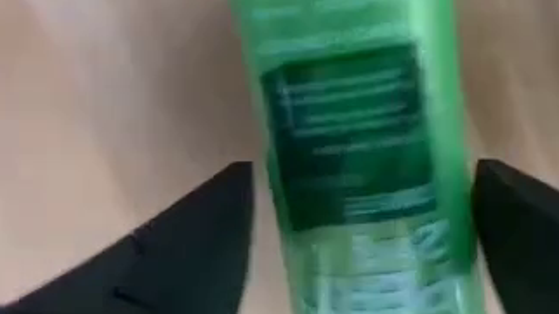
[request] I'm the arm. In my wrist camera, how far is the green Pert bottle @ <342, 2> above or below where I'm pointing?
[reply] 4.0 centimetres up.
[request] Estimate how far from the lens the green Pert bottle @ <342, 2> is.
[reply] ~8.4 centimetres.
